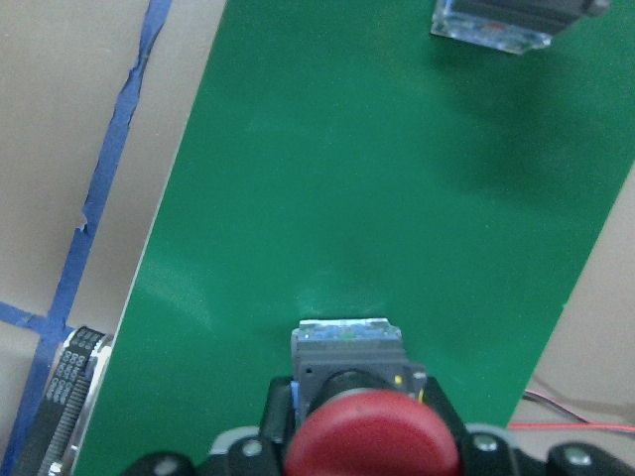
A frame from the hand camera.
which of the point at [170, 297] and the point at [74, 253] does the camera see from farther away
the point at [74, 253]
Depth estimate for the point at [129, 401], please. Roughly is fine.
17 centimetres
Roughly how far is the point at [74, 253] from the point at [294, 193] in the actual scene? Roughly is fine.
14 centimetres
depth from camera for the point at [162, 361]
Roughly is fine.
17 centimetres
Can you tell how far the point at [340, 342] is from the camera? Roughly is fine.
15 centimetres
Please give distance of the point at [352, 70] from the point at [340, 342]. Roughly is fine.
9 centimetres
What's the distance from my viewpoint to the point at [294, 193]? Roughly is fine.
16 centimetres
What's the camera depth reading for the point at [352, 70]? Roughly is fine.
15 centimetres
